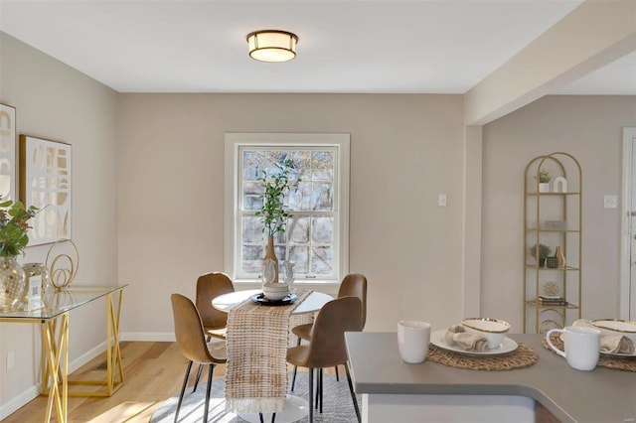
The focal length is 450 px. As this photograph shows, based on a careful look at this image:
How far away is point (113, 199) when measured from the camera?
4.28 metres

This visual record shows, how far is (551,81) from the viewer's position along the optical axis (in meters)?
2.68

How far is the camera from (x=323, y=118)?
4309mm

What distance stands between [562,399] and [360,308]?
1.59 meters

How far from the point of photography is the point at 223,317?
3422mm

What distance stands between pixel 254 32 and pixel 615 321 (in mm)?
2364

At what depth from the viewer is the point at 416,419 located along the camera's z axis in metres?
1.18

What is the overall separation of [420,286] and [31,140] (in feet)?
11.2

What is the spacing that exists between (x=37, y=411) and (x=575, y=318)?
454 centimetres

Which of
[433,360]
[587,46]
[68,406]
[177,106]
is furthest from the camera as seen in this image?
[177,106]

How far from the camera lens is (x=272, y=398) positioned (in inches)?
103

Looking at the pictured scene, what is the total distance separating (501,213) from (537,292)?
2.59ft

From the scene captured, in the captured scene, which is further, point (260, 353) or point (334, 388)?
point (334, 388)

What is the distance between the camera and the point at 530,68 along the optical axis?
9.56 ft

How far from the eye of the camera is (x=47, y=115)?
10.7 feet

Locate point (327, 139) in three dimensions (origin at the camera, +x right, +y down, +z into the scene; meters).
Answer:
(0.09, -0.69, 4.30)

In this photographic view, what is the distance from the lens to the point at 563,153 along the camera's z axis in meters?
4.24

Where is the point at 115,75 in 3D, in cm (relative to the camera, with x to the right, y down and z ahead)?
(-169, -114, 376)

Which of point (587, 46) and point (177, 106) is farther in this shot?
point (177, 106)

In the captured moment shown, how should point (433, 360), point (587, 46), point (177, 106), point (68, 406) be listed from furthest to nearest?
point (177, 106), point (68, 406), point (587, 46), point (433, 360)

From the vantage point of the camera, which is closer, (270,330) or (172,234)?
(270,330)

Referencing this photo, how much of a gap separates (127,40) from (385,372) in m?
2.70

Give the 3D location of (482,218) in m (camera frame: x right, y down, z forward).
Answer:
(1.57, 0.07, 4.29)
